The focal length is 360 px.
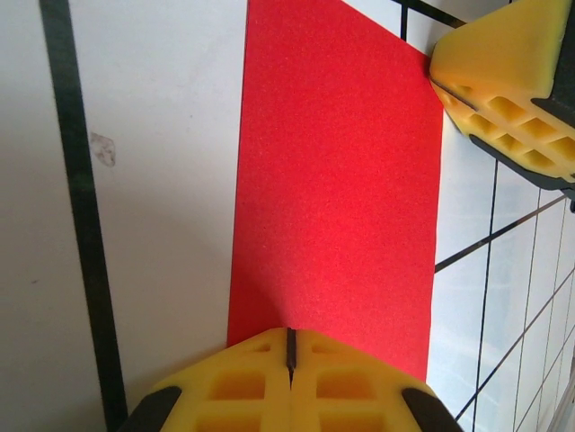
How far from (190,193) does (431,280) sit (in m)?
0.121

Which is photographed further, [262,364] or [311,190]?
[311,190]

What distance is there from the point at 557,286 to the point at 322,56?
1.290 ft

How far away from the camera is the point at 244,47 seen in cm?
7.6

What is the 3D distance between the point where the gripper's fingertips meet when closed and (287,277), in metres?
0.019

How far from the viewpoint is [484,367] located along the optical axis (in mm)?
224

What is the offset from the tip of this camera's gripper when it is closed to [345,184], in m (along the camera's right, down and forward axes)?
(0.016, -0.044, 0.012)

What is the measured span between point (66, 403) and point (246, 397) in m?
0.033

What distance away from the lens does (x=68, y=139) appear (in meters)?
0.056

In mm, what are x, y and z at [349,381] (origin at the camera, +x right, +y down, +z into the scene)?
(13, 33, 71)

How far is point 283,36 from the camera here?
8.2 cm

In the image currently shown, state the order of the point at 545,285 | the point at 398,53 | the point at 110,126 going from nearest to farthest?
the point at 110,126 < the point at 398,53 < the point at 545,285

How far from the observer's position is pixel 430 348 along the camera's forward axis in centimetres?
16.3

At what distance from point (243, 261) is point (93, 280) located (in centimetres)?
3.2

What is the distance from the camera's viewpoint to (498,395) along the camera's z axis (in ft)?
0.836

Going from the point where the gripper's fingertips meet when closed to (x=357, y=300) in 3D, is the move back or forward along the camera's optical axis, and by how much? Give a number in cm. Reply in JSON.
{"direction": "forward", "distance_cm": 2.4}

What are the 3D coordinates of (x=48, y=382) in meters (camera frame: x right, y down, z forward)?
(-0.040, 0.027, 0.059)

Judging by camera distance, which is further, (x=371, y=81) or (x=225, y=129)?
(x=371, y=81)

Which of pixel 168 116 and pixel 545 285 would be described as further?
pixel 545 285

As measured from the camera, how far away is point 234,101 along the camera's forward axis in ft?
0.249

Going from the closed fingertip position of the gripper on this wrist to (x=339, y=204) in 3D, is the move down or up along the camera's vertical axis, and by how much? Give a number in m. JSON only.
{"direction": "up", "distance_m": 0.038}

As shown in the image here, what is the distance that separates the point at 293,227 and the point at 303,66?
40mm

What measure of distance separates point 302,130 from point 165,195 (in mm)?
39

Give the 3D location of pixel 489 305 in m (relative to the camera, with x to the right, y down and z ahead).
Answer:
(0.123, 0.053, 0.214)

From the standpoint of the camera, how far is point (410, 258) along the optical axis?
5.45 inches

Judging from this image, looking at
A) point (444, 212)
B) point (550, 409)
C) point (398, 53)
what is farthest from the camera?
point (550, 409)

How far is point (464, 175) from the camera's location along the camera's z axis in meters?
0.163
